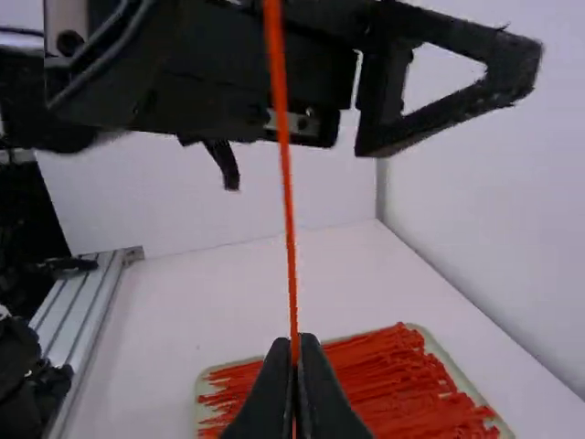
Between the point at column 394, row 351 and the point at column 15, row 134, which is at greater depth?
The farther one is the point at column 394, row 351.
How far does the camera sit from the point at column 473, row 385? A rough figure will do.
Approximately 48 centimeters.
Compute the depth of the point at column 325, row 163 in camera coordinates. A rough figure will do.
Approximately 89 centimeters.
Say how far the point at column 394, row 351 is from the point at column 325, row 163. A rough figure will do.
It comes to 50 centimeters.
